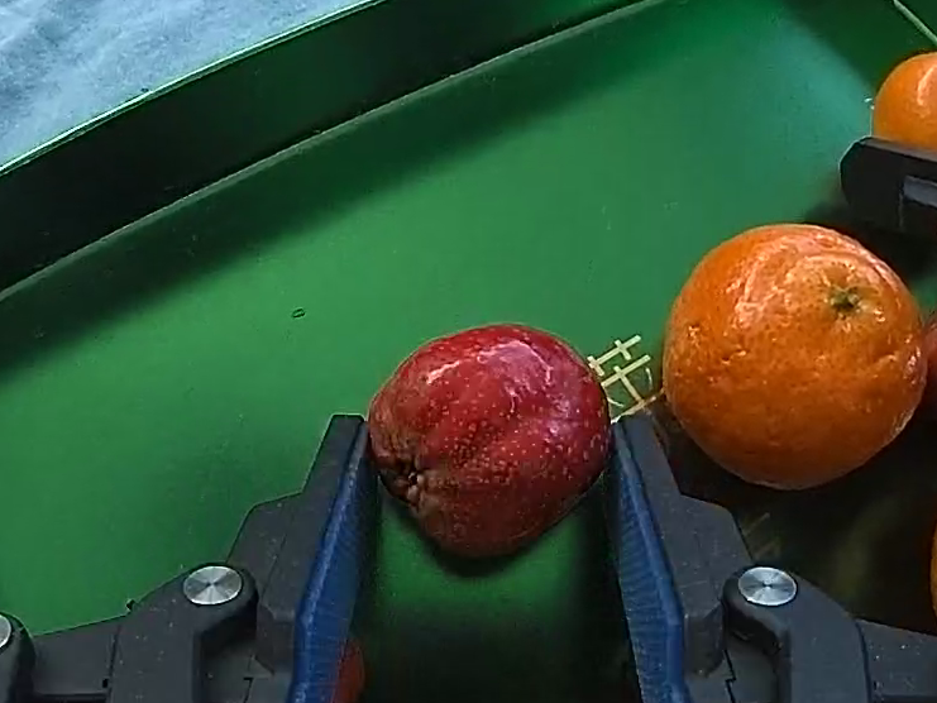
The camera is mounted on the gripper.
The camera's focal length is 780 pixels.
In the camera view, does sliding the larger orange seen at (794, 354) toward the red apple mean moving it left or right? left
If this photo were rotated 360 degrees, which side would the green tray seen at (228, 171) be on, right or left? left
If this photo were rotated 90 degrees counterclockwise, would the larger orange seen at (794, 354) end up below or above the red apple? above
